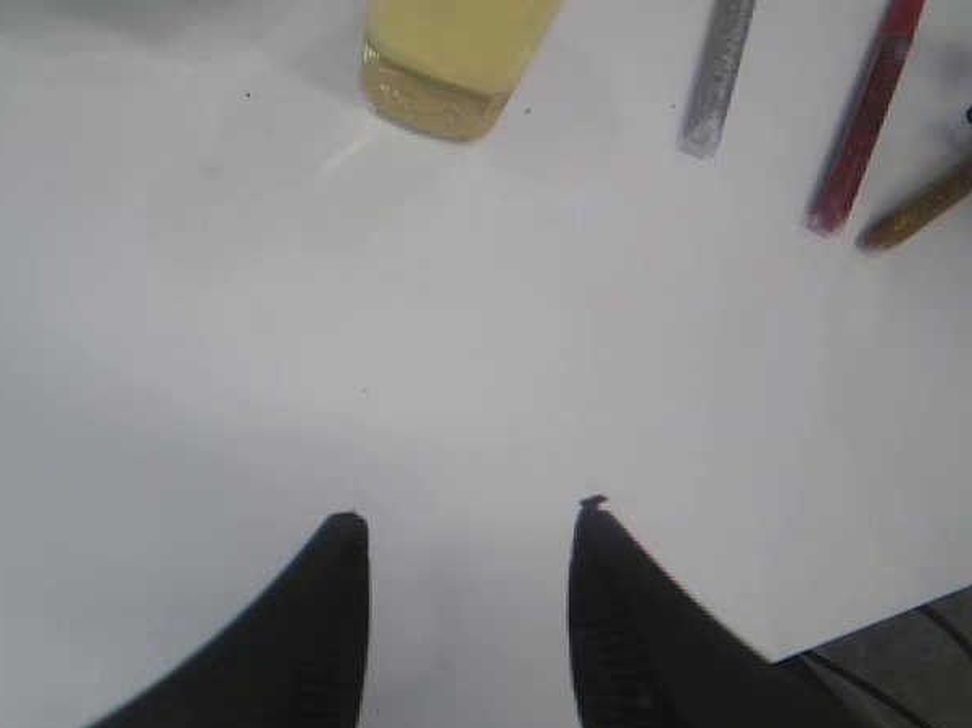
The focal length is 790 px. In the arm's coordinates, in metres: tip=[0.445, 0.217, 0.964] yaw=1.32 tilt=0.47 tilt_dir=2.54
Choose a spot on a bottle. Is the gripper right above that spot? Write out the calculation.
Bottle: pixel (444, 60)
Going straight down, the gripper lands at: (378, 477)
Gap right in the image ~ 0.017 m
Gap up in the image ~ 0.148 m
Image right, in the arm's axes = (cos(yaw), sin(yaw)) = (cos(1.32), sin(1.32)) = (0.248, 0.969)
Image up, in the arm's axes = (-sin(yaw), cos(yaw)) = (-0.969, 0.248)
Move = gap right * image right + gap up * image up = 0.017 * (0.248, 0.969) + 0.148 * (-0.969, 0.248) = (-0.139, 0.053) m
Target = tip + move = (0.445, 0.217) + (-0.139, 0.053) = (0.306, 0.270) m
Distance to move = sqrt((-0.139)**2 + 0.053**2) = 0.149 m
Lined up (within 0.02 m)? 0.149 >= 0.02, so no
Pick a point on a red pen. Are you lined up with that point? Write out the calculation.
Red pen: pixel (851, 157)
Going straight down, the gripper lands at: (378, 477)
Gap right in the image ~ 0.208 m
Gap up in the image ~ 0.141 m
Image right, in the arm's axes = (cos(yaw), sin(yaw)) = (cos(1.32), sin(1.32)) = (0.248, 0.969)
Image up, in the arm's axes = (-sin(yaw), cos(yaw)) = (-0.969, 0.248)
Move = gap right * image right + gap up * image up = 0.208 * (0.248, 0.969) + 0.141 * (-0.969, 0.248) = (-0.085, 0.237) m
Target = tip + move = (0.445, 0.217) + (-0.085, 0.237) = (0.360, 0.454) m
Distance to move = sqrt((-0.085)**2 + 0.237**2) = 0.252 m
Lined up (within 0.02 m)? 0.252 >= 0.02, so no
